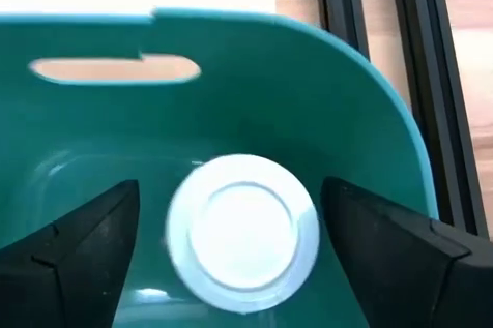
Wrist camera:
Which of the teal bin @ x=6, y=143 and the white lid @ x=266, y=202 is closer to the fingertips?
1: the white lid 2: the teal bin
1
